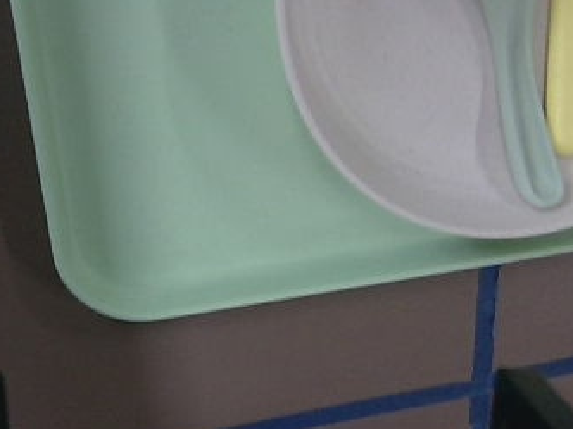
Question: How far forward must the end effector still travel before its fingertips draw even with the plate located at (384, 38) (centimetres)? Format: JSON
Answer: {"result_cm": 16}

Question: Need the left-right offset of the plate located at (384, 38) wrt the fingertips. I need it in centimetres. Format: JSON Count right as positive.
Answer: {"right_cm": 6}

